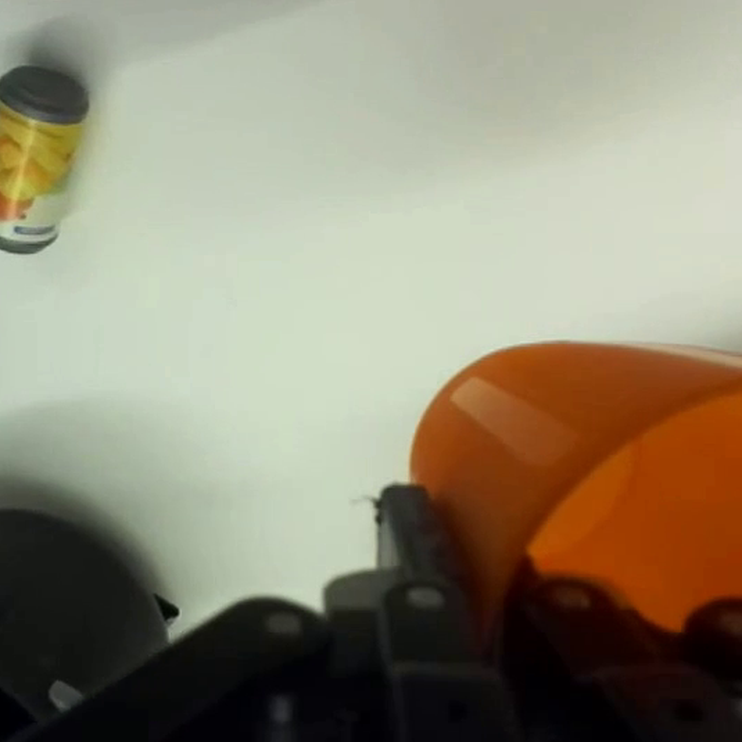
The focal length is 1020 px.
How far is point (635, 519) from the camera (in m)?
0.203
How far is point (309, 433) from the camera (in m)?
0.363
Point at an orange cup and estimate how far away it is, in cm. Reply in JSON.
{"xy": [696, 475], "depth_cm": 19.2}
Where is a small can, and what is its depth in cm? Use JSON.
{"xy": [43, 97], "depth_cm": 29.9}
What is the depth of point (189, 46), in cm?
29.9
